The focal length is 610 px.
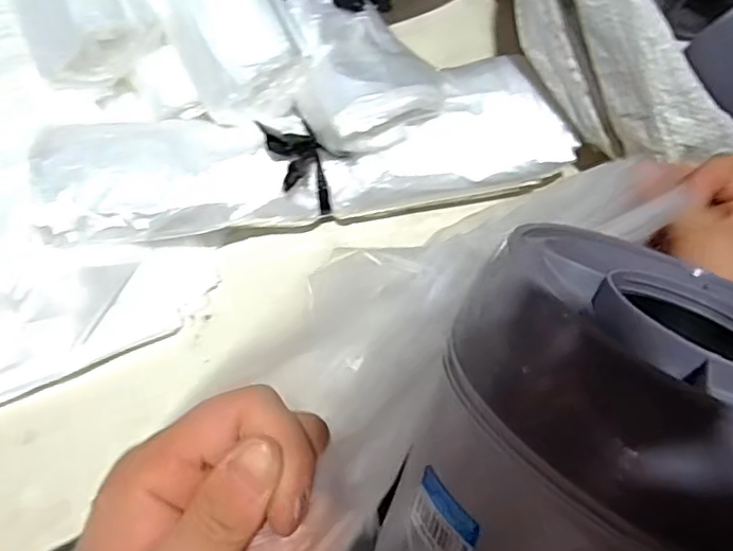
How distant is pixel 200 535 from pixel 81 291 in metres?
0.302

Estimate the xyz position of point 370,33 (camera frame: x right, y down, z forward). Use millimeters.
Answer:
(3, -185, 470)

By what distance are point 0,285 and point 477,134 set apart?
35.9 cm

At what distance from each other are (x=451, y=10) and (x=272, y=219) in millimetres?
269

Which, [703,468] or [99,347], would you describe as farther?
[99,347]

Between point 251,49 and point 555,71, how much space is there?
217 millimetres

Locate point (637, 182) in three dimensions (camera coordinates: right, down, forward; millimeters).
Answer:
(147, -50, 333)

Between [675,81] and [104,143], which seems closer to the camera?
[675,81]

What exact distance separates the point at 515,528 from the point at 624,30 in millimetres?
298

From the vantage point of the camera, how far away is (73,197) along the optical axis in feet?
1.397

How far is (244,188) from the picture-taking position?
0.442 m

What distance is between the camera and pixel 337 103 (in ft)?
1.396

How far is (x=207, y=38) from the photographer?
1.488 ft

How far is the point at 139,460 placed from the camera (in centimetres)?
19.7

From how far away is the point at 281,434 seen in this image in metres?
0.192

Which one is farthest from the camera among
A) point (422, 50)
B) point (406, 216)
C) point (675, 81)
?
point (422, 50)

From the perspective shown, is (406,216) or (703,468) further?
(406,216)

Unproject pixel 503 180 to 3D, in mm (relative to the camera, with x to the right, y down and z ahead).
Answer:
(102, -71, 458)

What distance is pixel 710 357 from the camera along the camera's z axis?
0.184 m

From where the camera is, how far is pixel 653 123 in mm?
386

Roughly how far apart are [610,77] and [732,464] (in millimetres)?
309

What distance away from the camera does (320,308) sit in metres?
0.248

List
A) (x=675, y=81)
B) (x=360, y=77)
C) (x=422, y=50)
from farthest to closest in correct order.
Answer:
(x=422, y=50), (x=360, y=77), (x=675, y=81)
